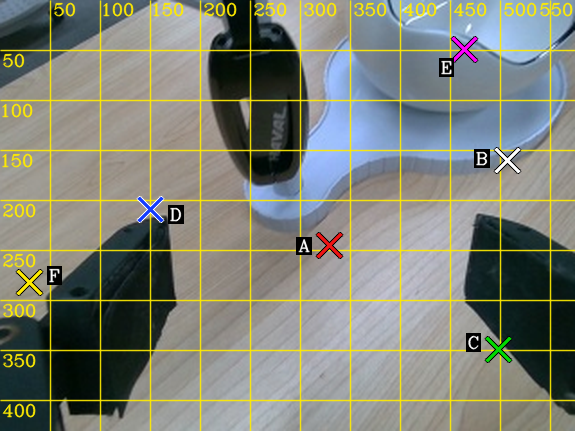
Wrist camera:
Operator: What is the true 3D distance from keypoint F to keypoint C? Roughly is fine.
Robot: about 29 centimeters
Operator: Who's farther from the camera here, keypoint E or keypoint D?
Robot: keypoint D
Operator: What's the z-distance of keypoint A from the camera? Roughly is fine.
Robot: about 24 centimeters
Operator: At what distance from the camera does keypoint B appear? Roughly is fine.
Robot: about 25 centimeters
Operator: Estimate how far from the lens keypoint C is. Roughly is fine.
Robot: about 20 centimeters
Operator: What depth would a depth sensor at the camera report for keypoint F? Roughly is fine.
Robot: about 26 centimeters
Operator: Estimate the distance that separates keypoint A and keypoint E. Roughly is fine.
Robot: about 13 centimeters
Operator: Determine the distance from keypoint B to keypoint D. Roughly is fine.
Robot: about 24 centimeters
